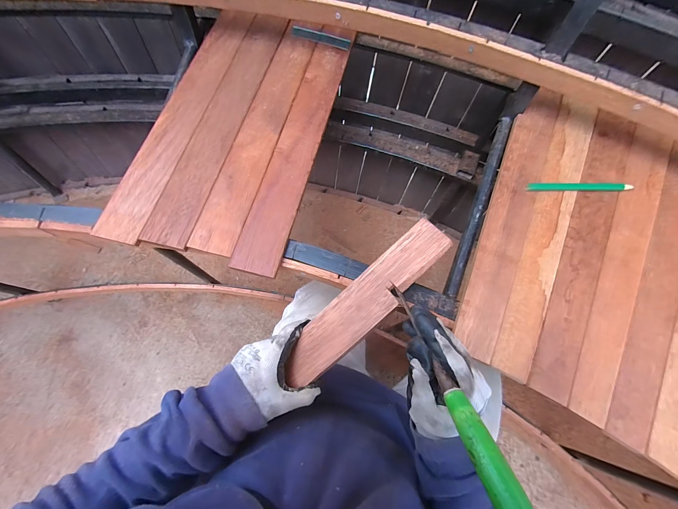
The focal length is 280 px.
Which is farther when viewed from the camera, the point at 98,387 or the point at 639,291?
the point at 98,387

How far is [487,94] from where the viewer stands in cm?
62.6

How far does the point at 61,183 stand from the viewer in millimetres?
883

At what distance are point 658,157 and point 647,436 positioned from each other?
17.35 inches

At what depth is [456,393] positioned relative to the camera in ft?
0.85

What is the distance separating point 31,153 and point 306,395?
1034 millimetres

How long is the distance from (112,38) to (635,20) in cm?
101.6

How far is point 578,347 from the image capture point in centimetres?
36.4

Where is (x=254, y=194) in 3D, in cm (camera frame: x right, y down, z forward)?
(-12.5, -8.8, 42.1)

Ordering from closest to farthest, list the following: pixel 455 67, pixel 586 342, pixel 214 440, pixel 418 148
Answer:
1. pixel 214 440
2. pixel 586 342
3. pixel 455 67
4. pixel 418 148

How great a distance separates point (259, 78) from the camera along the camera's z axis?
0.50 m

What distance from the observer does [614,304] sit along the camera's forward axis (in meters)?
0.38

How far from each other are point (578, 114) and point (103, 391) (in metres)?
1.21

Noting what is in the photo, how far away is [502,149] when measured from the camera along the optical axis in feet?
1.60

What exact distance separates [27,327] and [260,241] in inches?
33.50

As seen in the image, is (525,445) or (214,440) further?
(525,445)

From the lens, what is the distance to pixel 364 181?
90.1cm

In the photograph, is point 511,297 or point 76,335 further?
point 76,335

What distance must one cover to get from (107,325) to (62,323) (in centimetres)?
12.2

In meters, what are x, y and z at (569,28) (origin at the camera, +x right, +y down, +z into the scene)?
(0.318, -0.312, 0.392)

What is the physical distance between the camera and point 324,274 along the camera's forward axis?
39.7 cm

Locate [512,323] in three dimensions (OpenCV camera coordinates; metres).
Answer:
(0.226, 0.090, 0.372)

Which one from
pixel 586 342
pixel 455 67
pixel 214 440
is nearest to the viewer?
pixel 214 440
